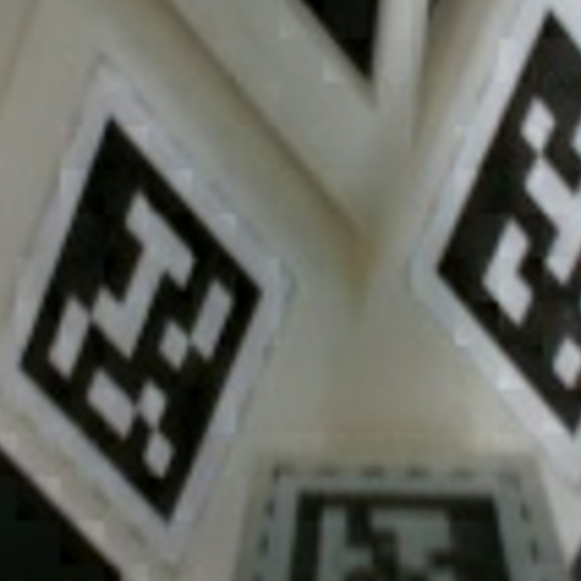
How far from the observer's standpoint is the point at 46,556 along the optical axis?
0.209 metres

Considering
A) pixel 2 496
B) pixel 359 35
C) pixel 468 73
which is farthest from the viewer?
pixel 2 496

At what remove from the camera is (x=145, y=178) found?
0.094 meters

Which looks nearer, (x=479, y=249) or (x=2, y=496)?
(x=479, y=249)

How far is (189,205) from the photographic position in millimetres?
94

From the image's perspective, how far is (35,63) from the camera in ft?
0.302

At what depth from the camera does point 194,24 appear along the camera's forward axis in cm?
9.9

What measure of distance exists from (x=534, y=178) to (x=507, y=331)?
1.0 cm

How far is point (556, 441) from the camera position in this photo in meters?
0.096

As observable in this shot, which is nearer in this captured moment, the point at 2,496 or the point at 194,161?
the point at 194,161

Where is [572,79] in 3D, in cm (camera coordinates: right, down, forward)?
(3.0, -1.2, 8.9)

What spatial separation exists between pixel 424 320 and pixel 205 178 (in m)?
0.025

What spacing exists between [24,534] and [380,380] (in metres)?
0.137

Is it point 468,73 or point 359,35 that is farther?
point 359,35

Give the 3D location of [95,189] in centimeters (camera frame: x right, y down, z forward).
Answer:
(-2.1, -0.6, 9.4)

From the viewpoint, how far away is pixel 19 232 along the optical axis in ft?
0.312

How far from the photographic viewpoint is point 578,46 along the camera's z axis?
0.089 metres

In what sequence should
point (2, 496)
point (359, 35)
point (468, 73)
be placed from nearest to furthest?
point (468, 73), point (359, 35), point (2, 496)

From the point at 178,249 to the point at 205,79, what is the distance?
1.1 centimetres

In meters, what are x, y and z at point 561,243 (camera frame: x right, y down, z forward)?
(0.029, -0.003, 0.092)

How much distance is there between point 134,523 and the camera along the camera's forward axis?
10.0 centimetres
